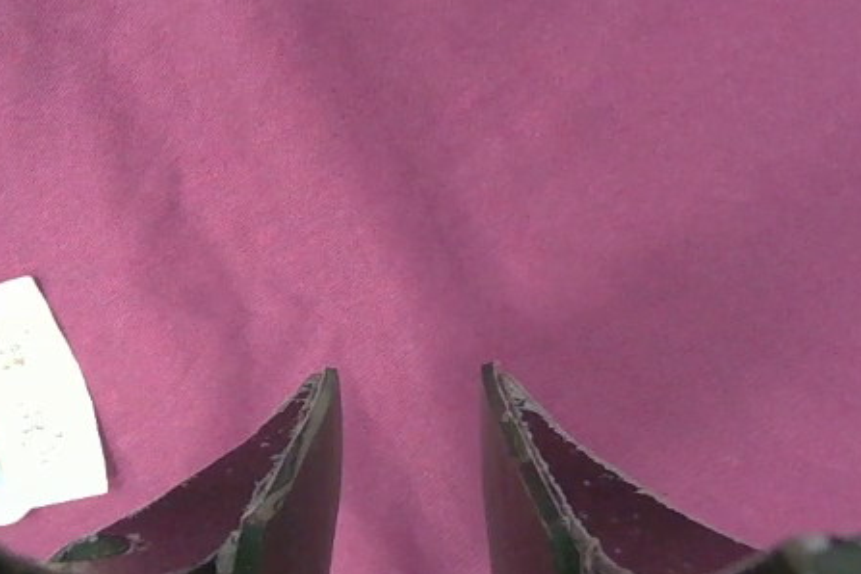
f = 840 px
The approach depth from the fingertips to the cloth at pixel <719, 120> is about 0.096 metres.
The lateral correction needed for the cloth at pixel <719, 120> is to the right.
